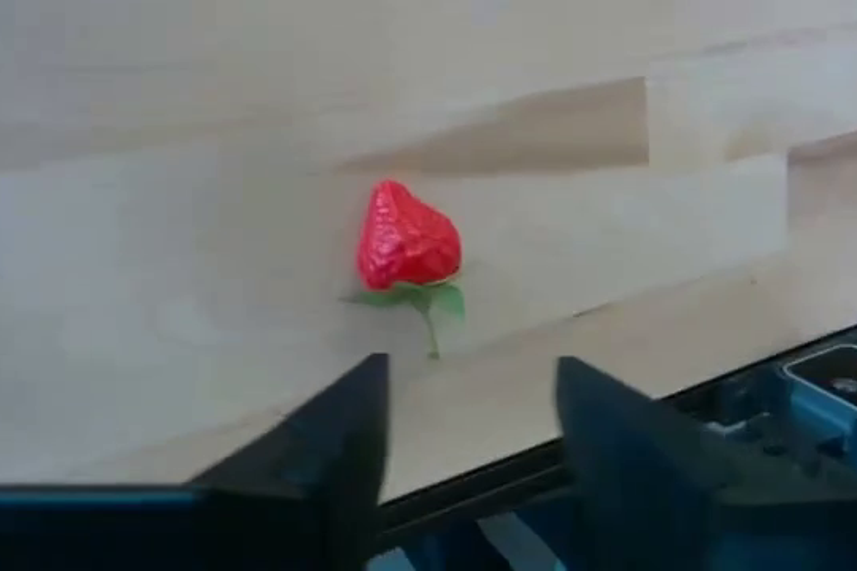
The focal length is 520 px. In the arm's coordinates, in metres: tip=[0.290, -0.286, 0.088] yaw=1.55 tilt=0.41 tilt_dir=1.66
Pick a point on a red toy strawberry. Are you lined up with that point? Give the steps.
Red toy strawberry: at (408, 238)
Going straight down, the gripper lands at: (370, 288)
Gap right in the picture ≈ 0.006 m
Gap up in the picture ≈ 0.020 m
Picture right, in the arm's axes = (cos(yaw), sin(yaw)) = (cos(1.55), sin(1.55)) = (0.021, 1.000)
Picture up, in the arm's axes = (-sin(yaw), cos(yaw)) = (-1.000, 0.021)
Move = gap right × picture right + gap up × picture up = 0.006 × (0.021, 1.000) + 0.020 × (-1.000, 0.021) = (-0.020, 0.006) m
Target = tip + move = (0.290, -0.286) + (-0.020, 0.006) = (0.270, -0.280) m
Distance to move = √((-0.020)² + 0.006²) = 0.021 m
Lined up (within 0.02 m)? 0.021 ≥ 0.02, so no
